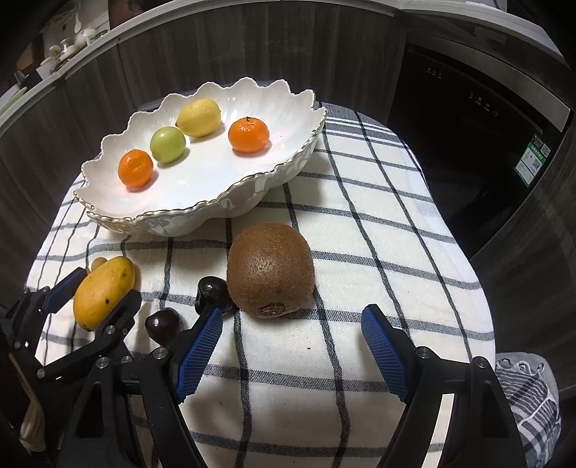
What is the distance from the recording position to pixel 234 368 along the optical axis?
0.13 m

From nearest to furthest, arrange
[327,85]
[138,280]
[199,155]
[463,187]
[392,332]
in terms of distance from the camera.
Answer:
[392,332] → [138,280] → [199,155] → [463,187] → [327,85]

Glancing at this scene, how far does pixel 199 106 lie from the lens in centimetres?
23.0

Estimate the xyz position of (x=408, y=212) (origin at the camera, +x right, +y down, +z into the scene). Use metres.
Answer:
(0.121, -0.036, 0.205)

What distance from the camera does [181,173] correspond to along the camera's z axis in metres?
0.23

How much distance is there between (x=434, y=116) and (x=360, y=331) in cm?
58.4

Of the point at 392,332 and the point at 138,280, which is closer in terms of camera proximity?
the point at 392,332

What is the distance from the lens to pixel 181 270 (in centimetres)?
16.9

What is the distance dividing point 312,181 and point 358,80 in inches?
25.94

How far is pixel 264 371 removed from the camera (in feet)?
0.42

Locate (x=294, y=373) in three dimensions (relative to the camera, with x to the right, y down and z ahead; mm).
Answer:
(2, 81, 128)

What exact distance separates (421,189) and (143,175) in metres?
0.33

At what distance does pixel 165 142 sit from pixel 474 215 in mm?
558

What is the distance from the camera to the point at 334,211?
20.3 centimetres

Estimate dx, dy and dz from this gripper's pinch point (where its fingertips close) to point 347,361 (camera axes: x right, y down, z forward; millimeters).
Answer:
(36, 39, 2)

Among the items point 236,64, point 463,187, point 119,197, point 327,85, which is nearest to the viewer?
point 119,197

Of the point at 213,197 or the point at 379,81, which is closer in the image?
the point at 213,197

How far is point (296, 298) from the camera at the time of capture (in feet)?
0.41

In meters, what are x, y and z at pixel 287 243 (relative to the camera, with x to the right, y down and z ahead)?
(-0.002, -0.002, 0.130)

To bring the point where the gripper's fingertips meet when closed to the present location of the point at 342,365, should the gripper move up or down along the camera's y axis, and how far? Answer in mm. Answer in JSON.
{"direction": "down", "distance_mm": 41}

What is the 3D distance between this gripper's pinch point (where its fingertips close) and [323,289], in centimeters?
4.0

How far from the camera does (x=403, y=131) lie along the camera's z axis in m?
0.60

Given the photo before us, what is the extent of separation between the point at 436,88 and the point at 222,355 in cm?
67.7

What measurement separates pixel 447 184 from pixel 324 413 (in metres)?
0.55

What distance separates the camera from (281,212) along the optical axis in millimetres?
203

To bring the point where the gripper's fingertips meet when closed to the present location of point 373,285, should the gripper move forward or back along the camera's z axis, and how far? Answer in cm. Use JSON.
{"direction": "forward", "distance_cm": 3.3}

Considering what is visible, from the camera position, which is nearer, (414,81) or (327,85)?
(414,81)
